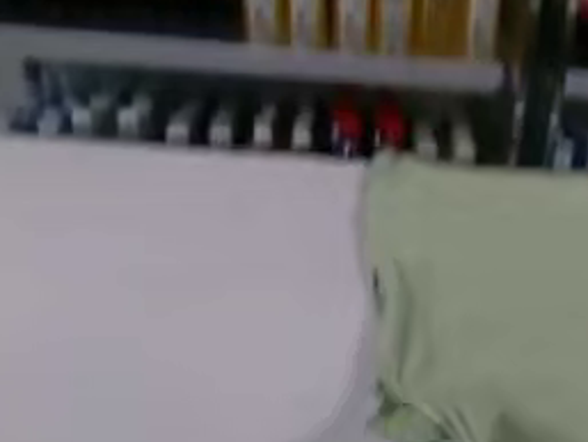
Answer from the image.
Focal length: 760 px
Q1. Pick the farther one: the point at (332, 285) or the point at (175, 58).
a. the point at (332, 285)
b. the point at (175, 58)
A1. b.

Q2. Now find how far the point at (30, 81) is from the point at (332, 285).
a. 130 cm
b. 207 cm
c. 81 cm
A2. a.

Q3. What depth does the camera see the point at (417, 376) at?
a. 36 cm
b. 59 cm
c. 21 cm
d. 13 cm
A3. a.

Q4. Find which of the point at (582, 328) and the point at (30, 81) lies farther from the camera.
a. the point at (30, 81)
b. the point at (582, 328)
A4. a.

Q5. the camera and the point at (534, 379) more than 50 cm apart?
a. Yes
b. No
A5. b.

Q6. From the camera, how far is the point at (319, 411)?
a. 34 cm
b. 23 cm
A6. a.

